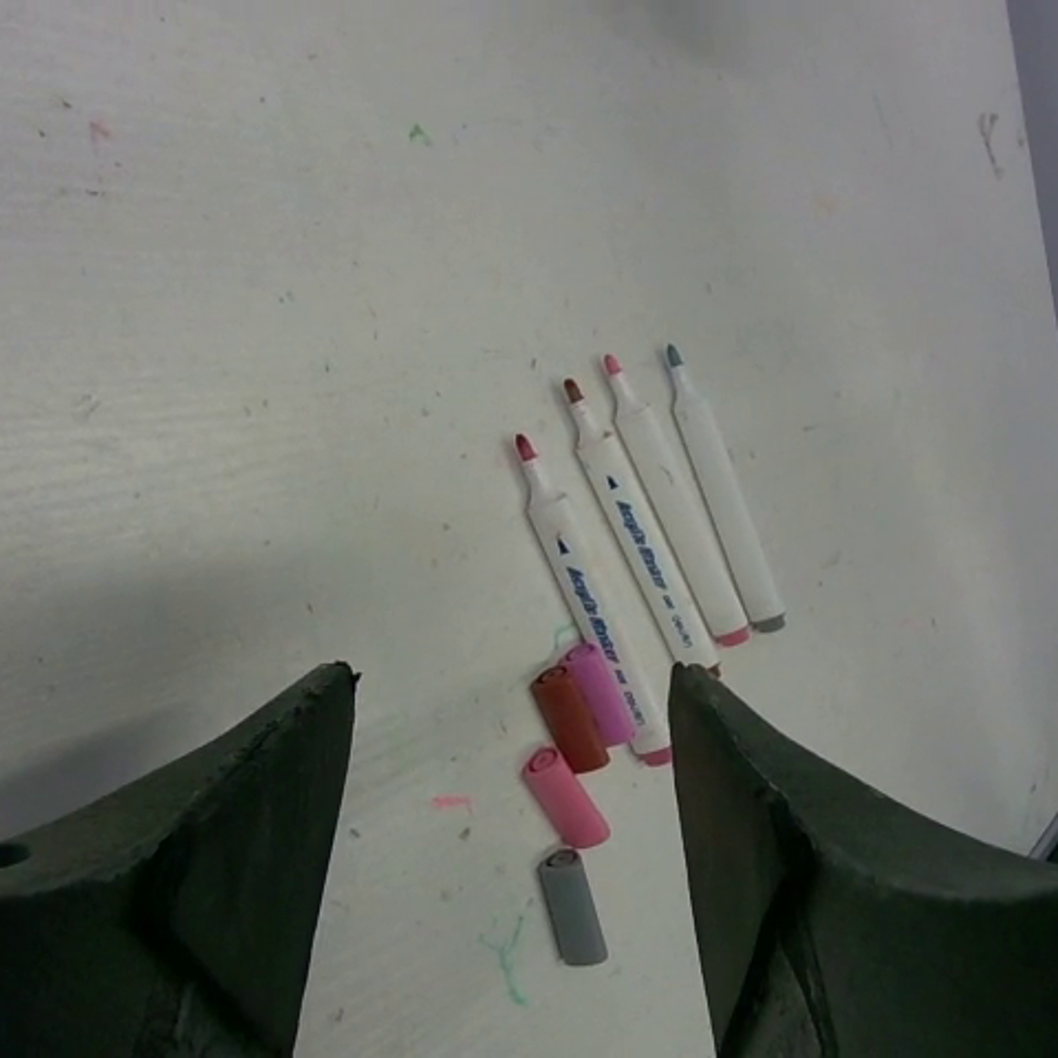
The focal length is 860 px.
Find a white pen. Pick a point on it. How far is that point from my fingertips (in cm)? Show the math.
Where the fingertips would meet: pixel (523, 677), depth ≈ 14.8 cm
White pen: pixel (697, 424), depth ≈ 29.8 cm
Forward = object depth − fingertip depth = 29.8 − 14.8 = 15.0 cm
Right of the fingertips ≈ 5.2 cm
Down from the fingertips ≈ -6.3 cm
Distance = √(forward² + right² + down²) = √(15.0² + 5.2² + (-6.3)²) = 17.1 cm
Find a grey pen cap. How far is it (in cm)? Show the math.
Position in the image: (560, 871)
Edges: (555, 851), (586, 963)
Size in pixels = √((586 − 555)² + (963 − 851)²) = 116 px
True size ≈ 3.3 cm
Distance from the camera = focal length × true size ÷ size in pixels = 860 × 3.3 ÷ 116 = 24.5 cm
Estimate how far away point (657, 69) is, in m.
0.31
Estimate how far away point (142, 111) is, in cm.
18.1
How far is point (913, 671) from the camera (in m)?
0.42
